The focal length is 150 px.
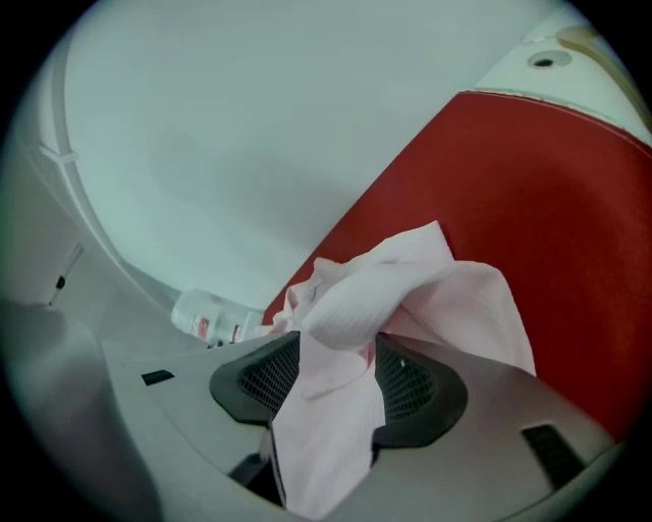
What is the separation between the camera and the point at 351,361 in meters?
0.142

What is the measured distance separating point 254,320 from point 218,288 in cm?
29.2

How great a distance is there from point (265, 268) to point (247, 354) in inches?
21.07

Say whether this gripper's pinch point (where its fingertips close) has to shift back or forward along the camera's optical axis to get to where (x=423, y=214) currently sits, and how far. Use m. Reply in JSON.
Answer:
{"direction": "forward", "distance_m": 0.042}

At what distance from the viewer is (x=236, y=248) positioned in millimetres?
475

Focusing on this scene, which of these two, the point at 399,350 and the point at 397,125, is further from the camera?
the point at 397,125

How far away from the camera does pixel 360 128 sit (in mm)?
215

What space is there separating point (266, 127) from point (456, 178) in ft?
1.009

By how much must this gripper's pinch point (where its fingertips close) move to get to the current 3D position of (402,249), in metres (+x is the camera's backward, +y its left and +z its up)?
(-0.034, -0.075, 0.063)

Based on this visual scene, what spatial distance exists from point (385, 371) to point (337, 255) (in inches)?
9.47

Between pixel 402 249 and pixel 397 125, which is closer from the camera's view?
pixel 402 249

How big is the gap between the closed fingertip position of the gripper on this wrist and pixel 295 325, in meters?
0.256

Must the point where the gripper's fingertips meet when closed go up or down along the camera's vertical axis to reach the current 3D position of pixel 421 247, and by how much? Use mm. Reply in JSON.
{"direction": "up", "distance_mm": 64}

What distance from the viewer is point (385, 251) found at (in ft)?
0.533

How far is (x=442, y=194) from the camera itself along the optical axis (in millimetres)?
132

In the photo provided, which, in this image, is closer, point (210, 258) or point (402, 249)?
point (402, 249)

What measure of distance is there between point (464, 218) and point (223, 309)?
3.688 feet

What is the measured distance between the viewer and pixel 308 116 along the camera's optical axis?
0.204 meters

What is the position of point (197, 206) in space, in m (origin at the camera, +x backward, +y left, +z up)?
(-0.344, 0.389, 0.152)

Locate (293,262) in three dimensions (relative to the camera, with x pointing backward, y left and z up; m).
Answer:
(-0.511, 0.132, -0.011)

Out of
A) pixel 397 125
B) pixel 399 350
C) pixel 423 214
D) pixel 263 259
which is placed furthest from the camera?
pixel 263 259

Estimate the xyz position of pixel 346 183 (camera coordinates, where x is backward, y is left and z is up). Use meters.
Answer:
(-0.297, -0.029, 0.157)

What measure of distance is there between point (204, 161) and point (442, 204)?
17.74 inches

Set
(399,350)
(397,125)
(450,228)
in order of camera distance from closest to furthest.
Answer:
(399,350) < (450,228) < (397,125)

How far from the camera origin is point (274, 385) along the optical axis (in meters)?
0.067

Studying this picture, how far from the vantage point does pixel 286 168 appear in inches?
10.97

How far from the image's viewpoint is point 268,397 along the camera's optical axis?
62 mm
